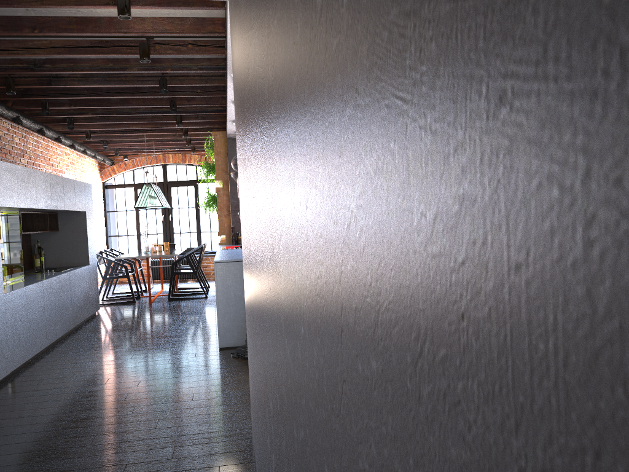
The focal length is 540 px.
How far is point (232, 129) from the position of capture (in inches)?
288

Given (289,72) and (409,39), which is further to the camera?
(289,72)

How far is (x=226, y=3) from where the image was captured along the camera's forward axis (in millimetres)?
3266

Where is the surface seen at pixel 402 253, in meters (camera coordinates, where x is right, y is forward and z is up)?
(0.04, 0.24, -0.01)

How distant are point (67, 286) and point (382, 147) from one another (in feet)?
21.8

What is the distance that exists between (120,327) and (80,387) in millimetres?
2407

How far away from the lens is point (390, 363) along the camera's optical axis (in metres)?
0.26

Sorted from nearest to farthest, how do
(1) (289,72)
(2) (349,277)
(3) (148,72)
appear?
(2) (349,277)
(1) (289,72)
(3) (148,72)

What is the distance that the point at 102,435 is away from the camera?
3.19 meters

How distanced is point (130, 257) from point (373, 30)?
325 inches

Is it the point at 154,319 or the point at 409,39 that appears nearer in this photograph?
the point at 409,39

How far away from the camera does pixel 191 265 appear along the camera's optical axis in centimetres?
847

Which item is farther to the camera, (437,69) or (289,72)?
(289,72)

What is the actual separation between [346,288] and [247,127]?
1.29m

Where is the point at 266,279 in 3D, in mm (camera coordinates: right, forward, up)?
(-101, 1141, -83)

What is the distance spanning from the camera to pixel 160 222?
154 ft

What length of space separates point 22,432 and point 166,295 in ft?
19.0

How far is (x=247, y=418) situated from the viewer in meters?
3.35

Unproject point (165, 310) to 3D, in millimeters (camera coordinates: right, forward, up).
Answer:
(-2062, 7540, -984)

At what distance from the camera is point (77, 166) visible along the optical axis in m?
9.62

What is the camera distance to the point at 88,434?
320 cm

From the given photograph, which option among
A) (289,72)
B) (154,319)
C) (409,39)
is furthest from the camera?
(154,319)

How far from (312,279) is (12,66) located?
5287 millimetres
